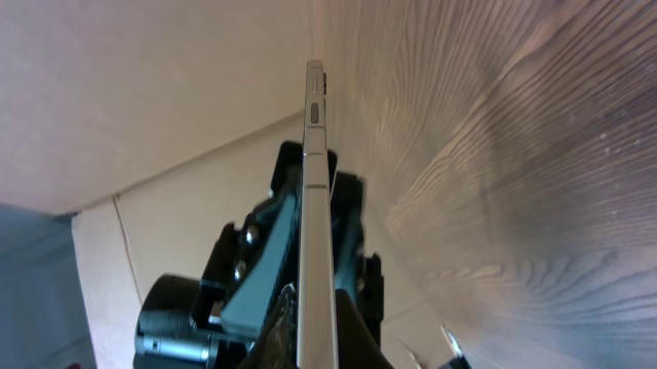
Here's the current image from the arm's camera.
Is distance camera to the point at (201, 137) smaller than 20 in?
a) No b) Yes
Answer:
a
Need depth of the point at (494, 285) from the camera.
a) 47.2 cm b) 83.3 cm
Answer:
a
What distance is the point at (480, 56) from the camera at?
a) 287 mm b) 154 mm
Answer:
a
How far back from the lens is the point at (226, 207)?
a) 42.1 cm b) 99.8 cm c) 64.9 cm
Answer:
b
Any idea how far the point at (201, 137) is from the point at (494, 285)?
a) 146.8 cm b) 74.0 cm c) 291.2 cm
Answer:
b
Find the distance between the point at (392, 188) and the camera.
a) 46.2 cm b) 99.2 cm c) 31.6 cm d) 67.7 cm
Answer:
d
